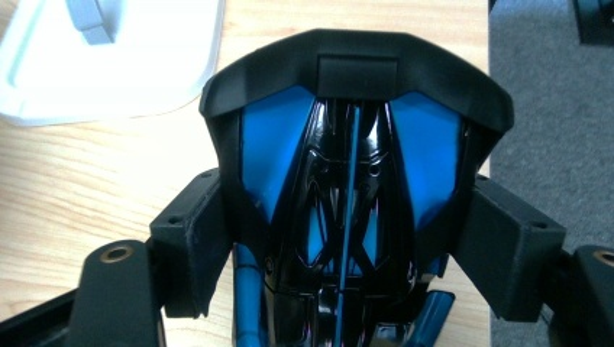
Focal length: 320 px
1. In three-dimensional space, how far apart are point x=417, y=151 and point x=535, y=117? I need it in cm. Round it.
101 centimetres
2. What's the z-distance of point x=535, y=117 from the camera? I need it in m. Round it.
0.87 metres
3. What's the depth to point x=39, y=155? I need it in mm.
211 millimetres
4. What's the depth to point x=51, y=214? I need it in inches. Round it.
8 inches
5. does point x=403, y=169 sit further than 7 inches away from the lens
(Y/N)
N
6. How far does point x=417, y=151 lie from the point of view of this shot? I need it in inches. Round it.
3 inches
